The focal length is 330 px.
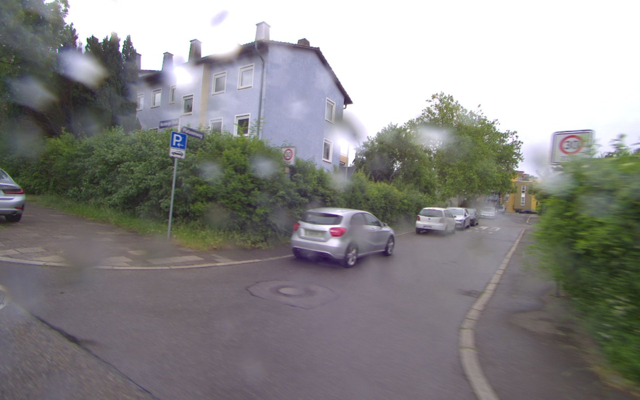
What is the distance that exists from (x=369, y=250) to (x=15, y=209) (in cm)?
919

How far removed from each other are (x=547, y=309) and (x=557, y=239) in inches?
70.1

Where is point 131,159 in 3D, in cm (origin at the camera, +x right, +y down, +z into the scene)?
(-639, -161, 1107)

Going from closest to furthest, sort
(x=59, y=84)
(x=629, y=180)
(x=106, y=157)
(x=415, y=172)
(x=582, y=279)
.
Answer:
(x=629, y=180) < (x=582, y=279) < (x=106, y=157) < (x=59, y=84) < (x=415, y=172)

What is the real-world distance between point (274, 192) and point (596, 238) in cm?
792

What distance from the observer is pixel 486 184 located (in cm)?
4536

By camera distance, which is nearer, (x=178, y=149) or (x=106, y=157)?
(x=178, y=149)

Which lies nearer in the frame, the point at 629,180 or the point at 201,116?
the point at 629,180

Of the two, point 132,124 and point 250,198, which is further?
point 132,124

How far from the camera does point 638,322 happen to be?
11.4 feet

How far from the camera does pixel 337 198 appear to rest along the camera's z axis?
13.1 m

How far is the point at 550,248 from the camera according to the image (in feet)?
15.6

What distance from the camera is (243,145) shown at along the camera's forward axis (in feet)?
32.8

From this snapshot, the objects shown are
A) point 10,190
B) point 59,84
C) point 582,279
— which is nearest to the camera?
point 582,279

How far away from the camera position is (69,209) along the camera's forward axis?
12469 mm

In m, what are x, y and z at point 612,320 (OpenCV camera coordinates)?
(3.34, 1.23, 3.78)

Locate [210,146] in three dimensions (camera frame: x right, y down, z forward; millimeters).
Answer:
(-3258, -1767, 9625)

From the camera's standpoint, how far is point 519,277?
854 centimetres

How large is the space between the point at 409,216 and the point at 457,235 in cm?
397

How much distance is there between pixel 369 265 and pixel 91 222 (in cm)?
881

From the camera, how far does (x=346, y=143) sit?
592 inches

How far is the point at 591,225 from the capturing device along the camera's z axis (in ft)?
13.2

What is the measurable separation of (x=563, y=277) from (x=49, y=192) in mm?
19995
